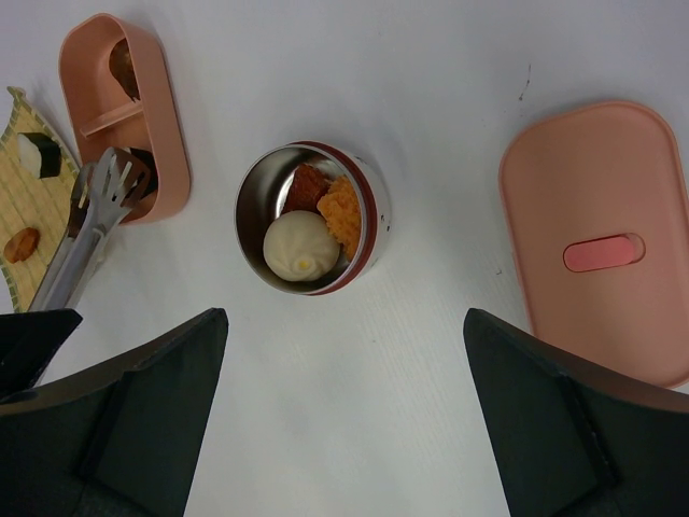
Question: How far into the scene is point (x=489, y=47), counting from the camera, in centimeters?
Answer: Point (x=489, y=47) sits about 28.7cm away.

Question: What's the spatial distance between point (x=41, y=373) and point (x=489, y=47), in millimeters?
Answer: I get 385mm.

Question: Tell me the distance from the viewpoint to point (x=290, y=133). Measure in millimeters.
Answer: 359mm or so.

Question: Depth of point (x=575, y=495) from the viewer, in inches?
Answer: Somewhere near 3.1in.

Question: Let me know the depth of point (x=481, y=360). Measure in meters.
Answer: 0.132m.

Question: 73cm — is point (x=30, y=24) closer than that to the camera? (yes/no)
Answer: yes

